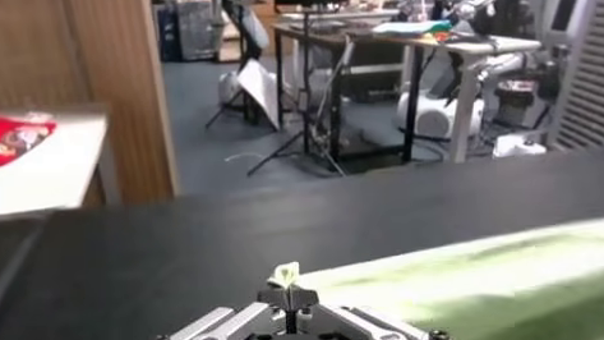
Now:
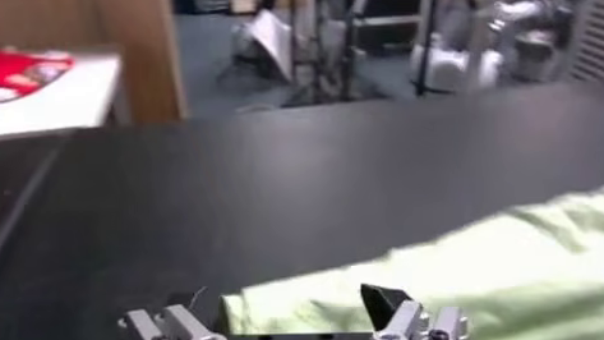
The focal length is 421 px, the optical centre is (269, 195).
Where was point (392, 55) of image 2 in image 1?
[376, 102]
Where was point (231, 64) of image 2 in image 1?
[219, 112]
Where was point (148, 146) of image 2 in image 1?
[137, 233]
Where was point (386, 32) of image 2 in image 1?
[369, 79]
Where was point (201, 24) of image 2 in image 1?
[187, 72]
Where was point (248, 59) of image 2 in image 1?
[235, 107]
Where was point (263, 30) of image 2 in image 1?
[250, 79]
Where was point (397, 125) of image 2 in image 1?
[415, 203]
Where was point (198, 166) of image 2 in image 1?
[196, 261]
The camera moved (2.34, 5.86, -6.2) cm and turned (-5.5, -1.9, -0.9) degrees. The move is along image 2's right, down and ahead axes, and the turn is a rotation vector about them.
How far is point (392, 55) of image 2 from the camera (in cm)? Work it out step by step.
In image 1: (376, 102)
Lens distortion: small
With the camera's turn undone = (376, 102) rotated by (5.5, 1.9, 0.9) degrees = (396, 59)
Shift in x = 396 - 392 = 4 px, too small to triangulate
Depth by eye ≈ 375.4 cm
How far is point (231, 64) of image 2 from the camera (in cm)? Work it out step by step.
In image 1: (219, 112)
Lens distortion: small
With the camera's turn undone = (219, 112) rotated by (5.5, 1.9, 0.9) degrees = (234, 69)
Shift in y = 69 - 64 = 5 px, too small to triangulate
Depth by eye ≈ 361.0 cm
